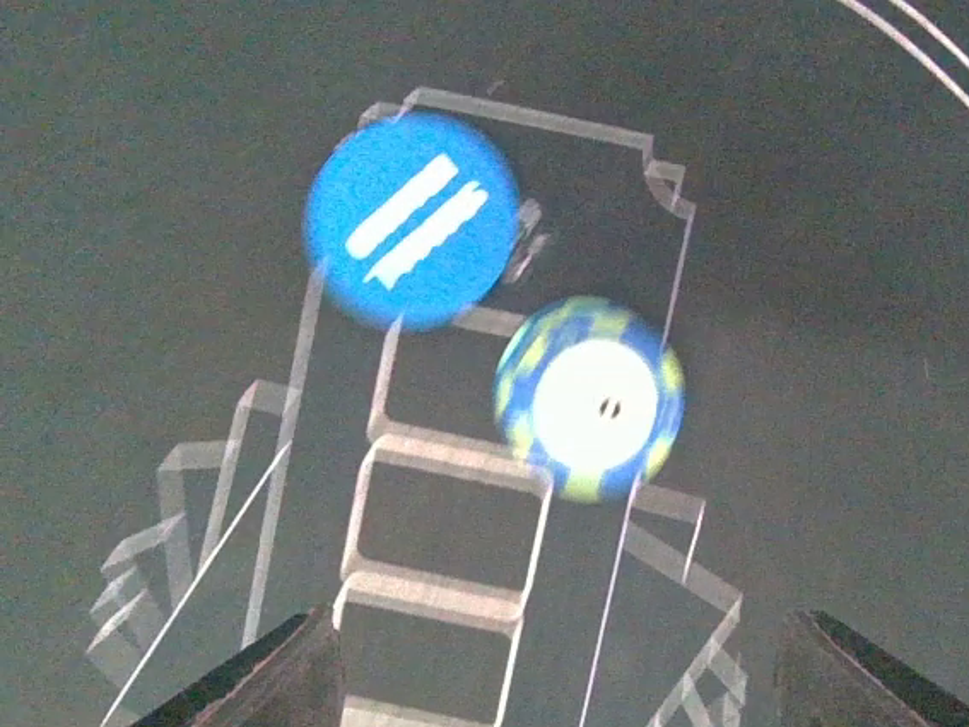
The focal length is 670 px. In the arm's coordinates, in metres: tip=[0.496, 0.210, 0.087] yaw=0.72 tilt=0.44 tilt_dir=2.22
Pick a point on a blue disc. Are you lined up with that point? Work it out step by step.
Blue disc: at (412, 223)
Going straight down, the gripper lands at: (548, 541)
Gap right in the image ≈ -0.032 m
Gap up in the image ≈ 0.077 m
Image right, in the arm's axes = (cos(yaw), sin(yaw)) = (cos(0.72), sin(0.72)) = (0.752, 0.659)
Image up, in the arm's axes = (-sin(yaw), cos(yaw)) = (-0.659, 0.752)
Move = gap right × image right + gap up × image up = -0.032 × (0.752, 0.659) + 0.077 × (-0.659, 0.752) = (-0.075, 0.037) m
Goal = tip + move = (0.496, 0.210) + (-0.075, 0.037) = (0.421, 0.247) m
Distance to move = √((-0.075)² + 0.037²) = 0.084 m
Lined up (within 0.02 m)? 0.084 ≥ 0.02, so no
